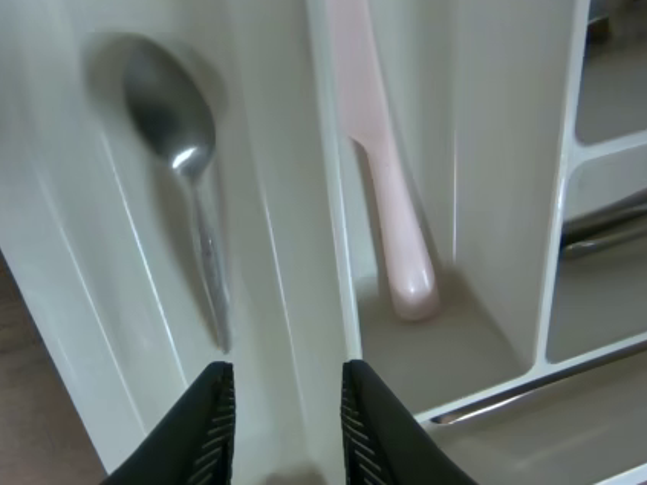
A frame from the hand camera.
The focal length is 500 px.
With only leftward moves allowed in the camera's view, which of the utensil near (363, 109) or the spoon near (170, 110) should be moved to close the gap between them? the utensil
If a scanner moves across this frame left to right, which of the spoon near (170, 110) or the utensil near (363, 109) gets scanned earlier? the spoon
